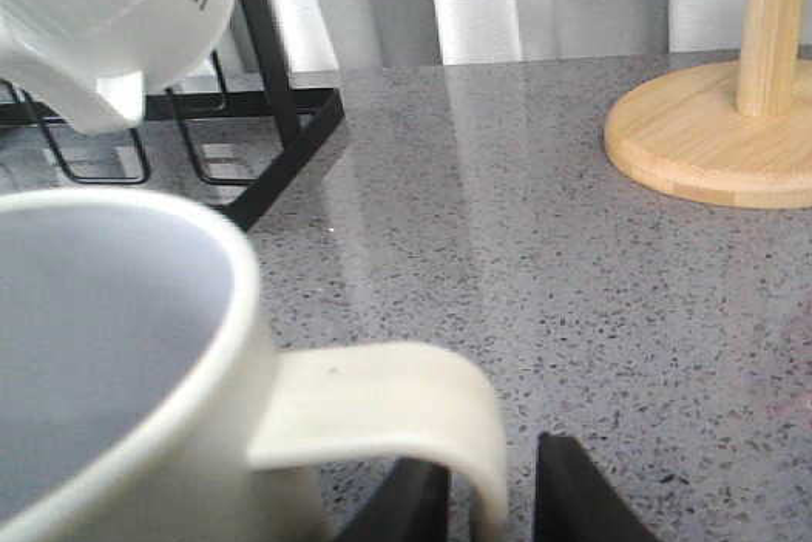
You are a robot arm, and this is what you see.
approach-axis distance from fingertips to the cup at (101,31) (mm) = 181
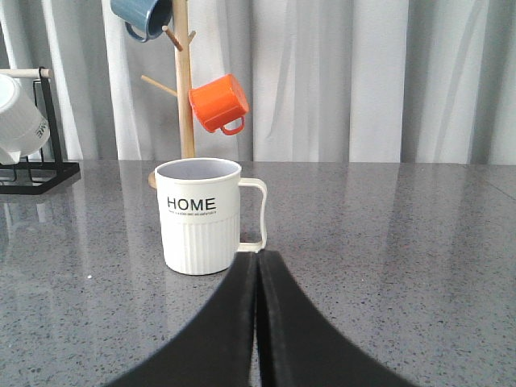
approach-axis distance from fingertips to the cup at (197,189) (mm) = 225
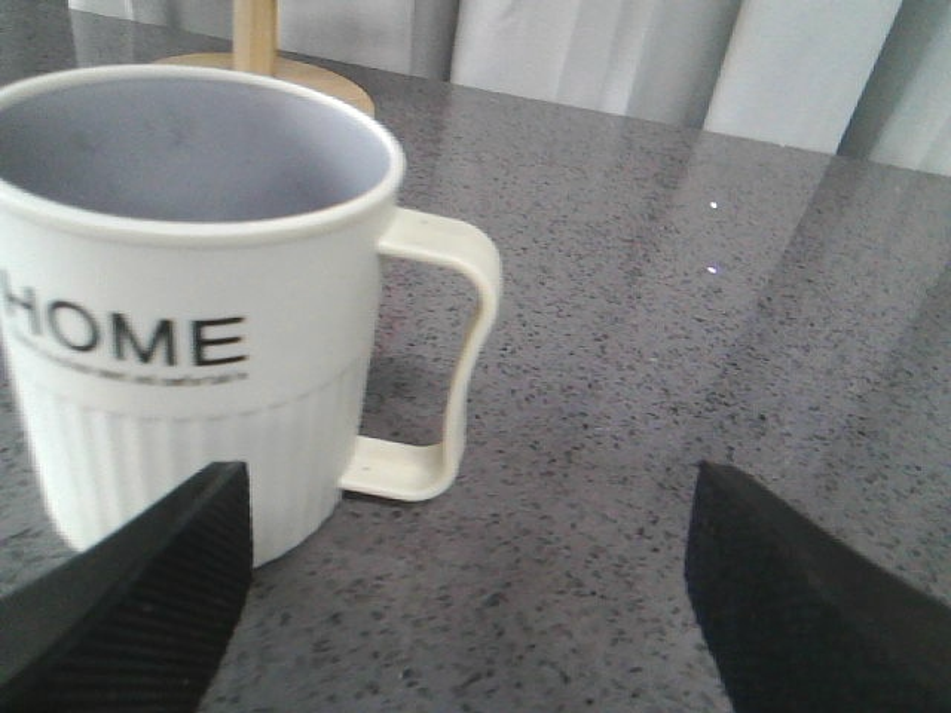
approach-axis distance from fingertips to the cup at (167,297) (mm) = 21
